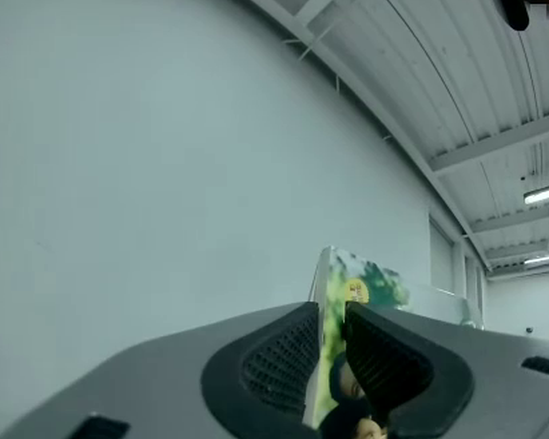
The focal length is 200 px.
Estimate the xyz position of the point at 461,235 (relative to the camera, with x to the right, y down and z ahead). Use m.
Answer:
(3.101, 0.343, 2.491)

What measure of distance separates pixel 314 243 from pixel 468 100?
5.987 feet

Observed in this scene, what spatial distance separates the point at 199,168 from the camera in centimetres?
78.2

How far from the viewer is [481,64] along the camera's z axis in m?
0.75

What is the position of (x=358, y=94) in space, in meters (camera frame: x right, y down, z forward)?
(0.623, -1.005, 1.329)

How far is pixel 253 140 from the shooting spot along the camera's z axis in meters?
0.93

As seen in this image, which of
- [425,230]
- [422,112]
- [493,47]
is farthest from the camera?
[425,230]

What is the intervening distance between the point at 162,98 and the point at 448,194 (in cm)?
281.2

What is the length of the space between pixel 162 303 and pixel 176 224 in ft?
0.86

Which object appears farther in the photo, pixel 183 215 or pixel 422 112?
pixel 422 112

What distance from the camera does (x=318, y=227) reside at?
1.02 meters

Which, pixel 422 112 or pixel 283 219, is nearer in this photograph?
pixel 283 219

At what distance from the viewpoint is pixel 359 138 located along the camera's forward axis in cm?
141.8

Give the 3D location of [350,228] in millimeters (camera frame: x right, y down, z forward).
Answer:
(446, 60, 1141)

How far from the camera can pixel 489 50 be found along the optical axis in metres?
0.62

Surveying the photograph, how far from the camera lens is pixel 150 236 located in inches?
25.75

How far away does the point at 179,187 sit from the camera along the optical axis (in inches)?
28.84

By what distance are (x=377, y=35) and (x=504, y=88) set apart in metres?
1.19

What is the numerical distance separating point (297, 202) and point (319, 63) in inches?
49.55

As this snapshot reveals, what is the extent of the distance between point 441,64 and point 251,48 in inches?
55.96

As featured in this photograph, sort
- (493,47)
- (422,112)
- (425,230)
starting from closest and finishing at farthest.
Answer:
(493,47), (422,112), (425,230)

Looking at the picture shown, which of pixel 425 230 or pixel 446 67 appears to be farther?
pixel 425 230

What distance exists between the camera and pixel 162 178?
70.6cm
